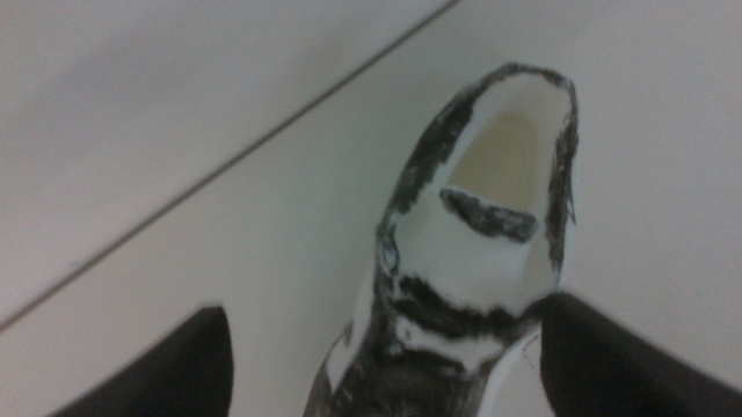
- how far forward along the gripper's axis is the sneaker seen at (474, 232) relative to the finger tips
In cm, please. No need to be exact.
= 2
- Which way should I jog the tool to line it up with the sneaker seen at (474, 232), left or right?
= right
